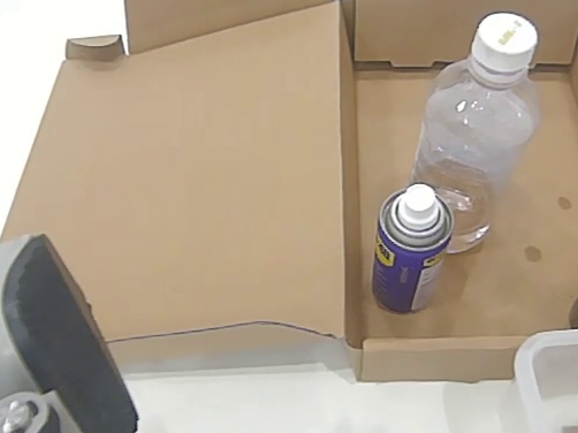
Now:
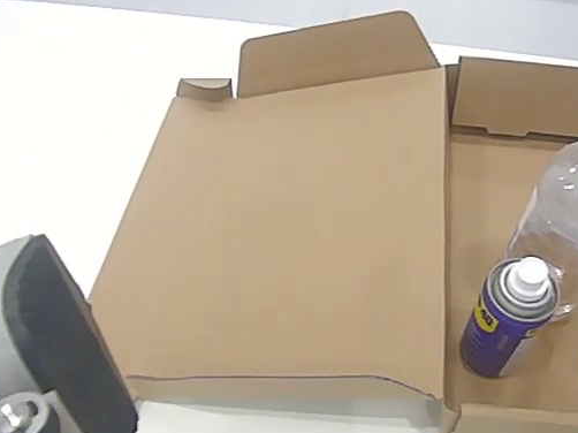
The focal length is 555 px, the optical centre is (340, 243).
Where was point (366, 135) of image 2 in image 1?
[261, 80]
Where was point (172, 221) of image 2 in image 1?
[68, 191]
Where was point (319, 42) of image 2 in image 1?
out of view
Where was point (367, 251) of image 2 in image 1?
[265, 198]
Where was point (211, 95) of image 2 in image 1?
[101, 53]
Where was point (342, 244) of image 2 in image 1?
[240, 194]
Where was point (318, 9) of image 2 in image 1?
out of view
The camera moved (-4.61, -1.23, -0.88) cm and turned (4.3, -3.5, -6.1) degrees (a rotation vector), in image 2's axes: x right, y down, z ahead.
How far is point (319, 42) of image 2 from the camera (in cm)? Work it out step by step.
Match in image 1: out of view, so can't triangulate
Depth ≈ 50.2 cm
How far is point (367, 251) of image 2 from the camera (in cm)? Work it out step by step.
Match in image 1: (265, 198)
Lens distortion: small
Corrected for the turn = (265, 198) rotated by (-4.3, 3.5, 6.1) degrees = (302, 234)
Parallax in x = 302 - 367 = -65 px
Pixels from centre = 302 - 340 = -38 px
Depth = (focal length * move right - pixels from centre * move ahead) / parallax = (555 * (-4.61) - (-38) * (-0.88)) / (-65) = (-2558.55 - 33.44) / (-65) = -2591.99 / (-65) = 39.9 cm
